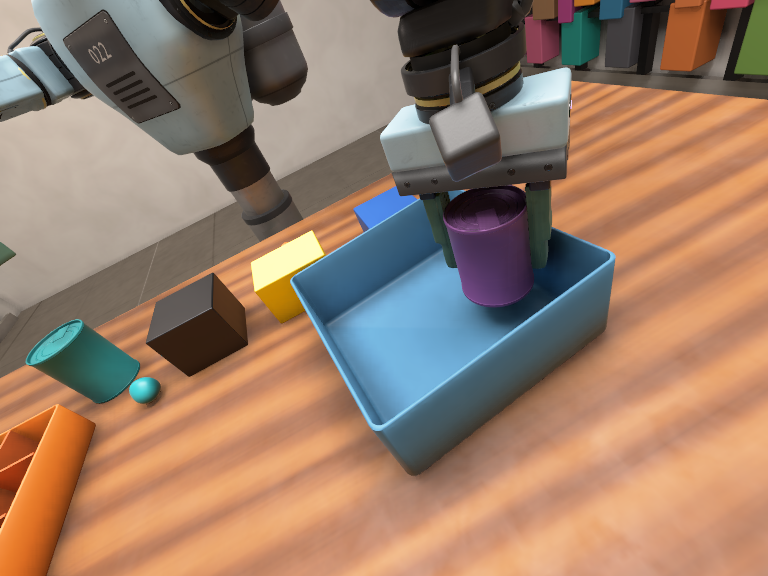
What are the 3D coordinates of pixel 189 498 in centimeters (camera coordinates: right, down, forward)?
(-17.0, 18.4, 30.3)

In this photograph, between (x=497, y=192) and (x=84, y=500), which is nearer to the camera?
(x=497, y=192)

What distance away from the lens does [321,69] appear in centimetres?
309.1

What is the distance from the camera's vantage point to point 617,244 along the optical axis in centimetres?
34.4

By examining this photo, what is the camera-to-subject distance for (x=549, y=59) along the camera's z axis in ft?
9.05

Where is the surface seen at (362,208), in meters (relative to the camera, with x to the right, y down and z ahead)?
(-0.028, -0.103, 0.448)

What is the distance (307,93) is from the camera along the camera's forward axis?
3.15 metres

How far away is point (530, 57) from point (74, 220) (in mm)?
4113

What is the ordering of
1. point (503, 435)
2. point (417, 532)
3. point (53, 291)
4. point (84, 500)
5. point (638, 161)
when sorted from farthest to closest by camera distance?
point (53, 291) → point (638, 161) → point (84, 500) → point (503, 435) → point (417, 532)

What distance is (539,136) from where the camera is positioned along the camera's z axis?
7.59 inches

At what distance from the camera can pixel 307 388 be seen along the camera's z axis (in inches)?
13.61

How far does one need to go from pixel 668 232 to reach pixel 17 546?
63.7cm

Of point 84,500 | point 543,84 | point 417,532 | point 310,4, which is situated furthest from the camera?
point 310,4

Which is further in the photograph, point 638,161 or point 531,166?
point 638,161

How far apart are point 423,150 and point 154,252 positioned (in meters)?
3.66

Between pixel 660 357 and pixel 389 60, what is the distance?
3.71 meters

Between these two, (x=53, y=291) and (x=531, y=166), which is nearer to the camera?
(x=531, y=166)

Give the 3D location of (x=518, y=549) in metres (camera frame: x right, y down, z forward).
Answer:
(0.080, 0.155, 0.206)

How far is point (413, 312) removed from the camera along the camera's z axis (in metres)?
0.37

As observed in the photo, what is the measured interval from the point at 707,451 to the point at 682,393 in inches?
1.50

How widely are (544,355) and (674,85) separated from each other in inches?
111.48

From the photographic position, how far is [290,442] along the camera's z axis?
1.012 ft

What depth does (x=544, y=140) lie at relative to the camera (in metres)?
0.19
